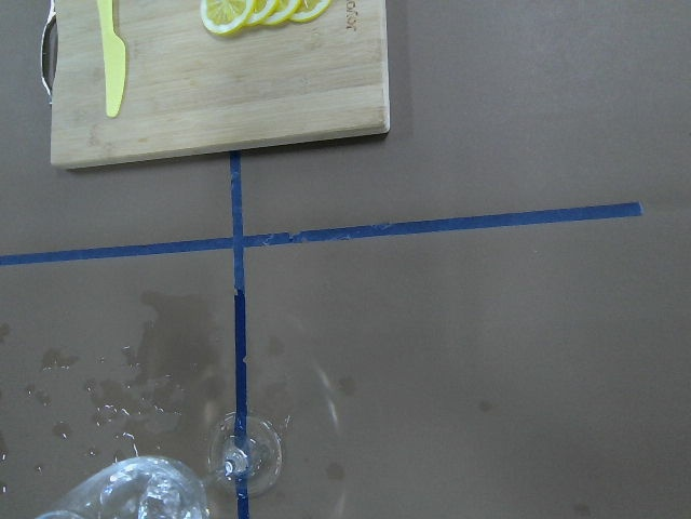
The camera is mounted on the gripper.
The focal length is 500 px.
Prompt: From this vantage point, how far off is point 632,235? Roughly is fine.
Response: 37 cm

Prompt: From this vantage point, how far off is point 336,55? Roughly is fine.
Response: 42 cm

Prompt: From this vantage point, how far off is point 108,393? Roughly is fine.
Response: 47 cm

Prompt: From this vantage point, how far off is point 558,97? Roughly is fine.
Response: 39 cm

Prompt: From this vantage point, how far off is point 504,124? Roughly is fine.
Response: 40 cm

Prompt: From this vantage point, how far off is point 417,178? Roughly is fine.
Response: 41 cm

